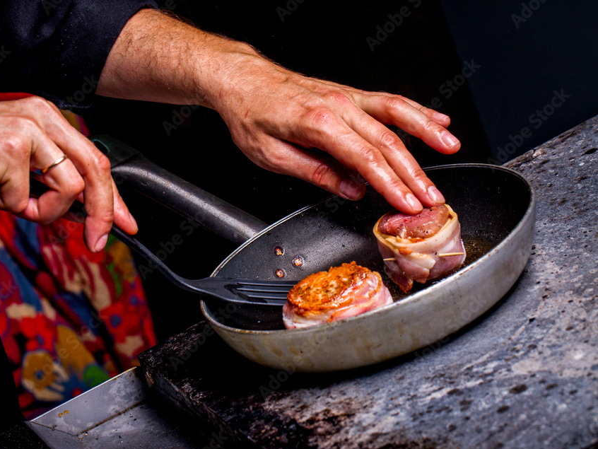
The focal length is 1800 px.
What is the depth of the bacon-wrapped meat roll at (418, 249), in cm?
129.9
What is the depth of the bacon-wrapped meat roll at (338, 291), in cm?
126.3
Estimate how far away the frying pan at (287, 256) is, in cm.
133.1
